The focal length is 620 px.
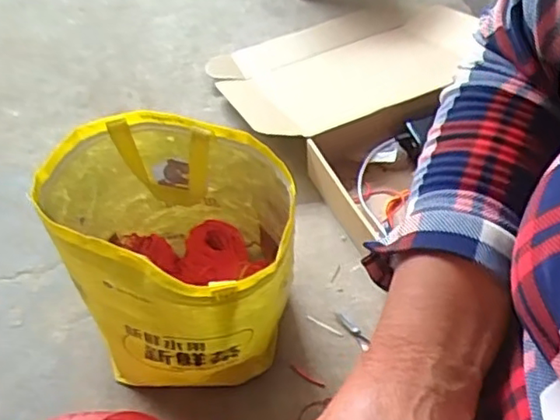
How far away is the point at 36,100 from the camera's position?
1.094 metres

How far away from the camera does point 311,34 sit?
3.563 feet

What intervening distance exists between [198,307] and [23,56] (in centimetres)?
81.2

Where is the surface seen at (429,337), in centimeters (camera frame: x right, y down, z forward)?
(6.4, 5.5, 27.0)

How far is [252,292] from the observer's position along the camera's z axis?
57.6cm

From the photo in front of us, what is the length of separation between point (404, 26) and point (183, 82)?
0.400 metres

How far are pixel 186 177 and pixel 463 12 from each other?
0.631 metres

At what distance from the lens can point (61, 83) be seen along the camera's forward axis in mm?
1111

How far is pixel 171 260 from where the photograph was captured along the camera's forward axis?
81.7cm

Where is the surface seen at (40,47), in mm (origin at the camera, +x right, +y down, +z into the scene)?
(-462, -315, 1183)

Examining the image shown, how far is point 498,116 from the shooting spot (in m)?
0.324

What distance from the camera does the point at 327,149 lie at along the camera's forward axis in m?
0.888

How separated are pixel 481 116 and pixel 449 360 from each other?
133 millimetres

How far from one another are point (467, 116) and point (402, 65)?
0.772 metres

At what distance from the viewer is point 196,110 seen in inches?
41.14

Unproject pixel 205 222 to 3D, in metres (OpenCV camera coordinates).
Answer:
(-0.100, 0.017, 0.829)

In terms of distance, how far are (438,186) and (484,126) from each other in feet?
0.129

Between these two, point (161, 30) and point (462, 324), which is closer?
point (462, 324)

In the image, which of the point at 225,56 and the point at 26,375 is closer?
the point at 26,375

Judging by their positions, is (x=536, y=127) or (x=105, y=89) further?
(x=105, y=89)

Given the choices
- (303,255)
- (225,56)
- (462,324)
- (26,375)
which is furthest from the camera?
(225,56)

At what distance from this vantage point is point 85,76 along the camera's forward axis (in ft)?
3.668

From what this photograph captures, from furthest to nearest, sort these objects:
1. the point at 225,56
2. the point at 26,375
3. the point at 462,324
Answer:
1. the point at 225,56
2. the point at 26,375
3. the point at 462,324
